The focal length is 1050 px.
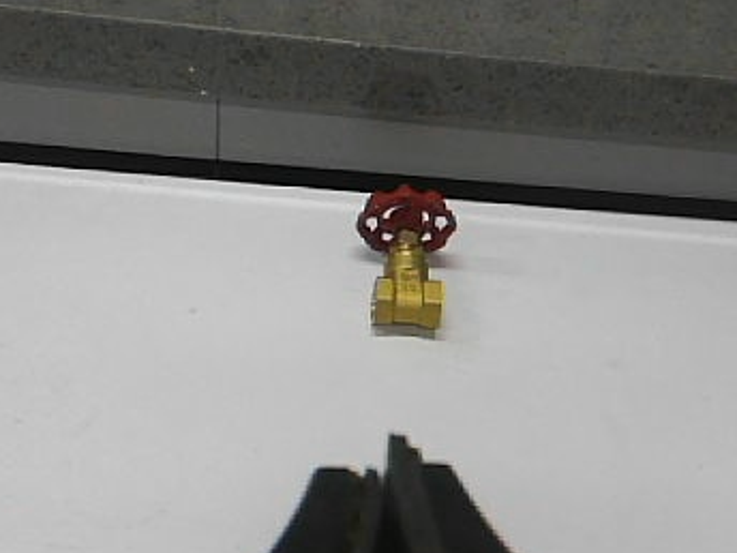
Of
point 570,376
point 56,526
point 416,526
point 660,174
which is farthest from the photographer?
point 660,174

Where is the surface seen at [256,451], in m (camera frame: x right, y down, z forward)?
(-0.049, 0.076, 0.455)

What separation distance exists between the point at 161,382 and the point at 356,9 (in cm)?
23.8

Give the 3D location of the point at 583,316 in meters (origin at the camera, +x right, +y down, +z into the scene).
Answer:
(0.113, 0.021, 0.548)

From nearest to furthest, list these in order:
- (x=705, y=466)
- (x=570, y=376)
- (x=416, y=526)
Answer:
(x=416, y=526) → (x=705, y=466) → (x=570, y=376)

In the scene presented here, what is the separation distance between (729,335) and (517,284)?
0.112 metres

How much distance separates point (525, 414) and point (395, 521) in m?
0.383

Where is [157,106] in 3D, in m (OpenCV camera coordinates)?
(-0.117, -0.095, 0.588)

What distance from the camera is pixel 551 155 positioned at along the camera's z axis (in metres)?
0.607

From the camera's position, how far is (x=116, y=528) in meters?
0.417

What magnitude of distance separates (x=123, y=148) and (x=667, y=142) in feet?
1.018

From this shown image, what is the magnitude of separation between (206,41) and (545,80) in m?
0.181

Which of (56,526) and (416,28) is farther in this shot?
(416,28)

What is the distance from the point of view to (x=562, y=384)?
1.662ft

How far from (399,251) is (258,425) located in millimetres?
124

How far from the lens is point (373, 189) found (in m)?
0.620

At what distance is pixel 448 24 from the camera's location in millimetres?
581

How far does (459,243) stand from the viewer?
23.12 inches

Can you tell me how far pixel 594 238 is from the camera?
1.977 ft

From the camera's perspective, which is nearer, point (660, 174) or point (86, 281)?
point (86, 281)

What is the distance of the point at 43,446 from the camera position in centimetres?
44.5

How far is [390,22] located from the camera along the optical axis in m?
0.576

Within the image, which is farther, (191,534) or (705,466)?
(705,466)
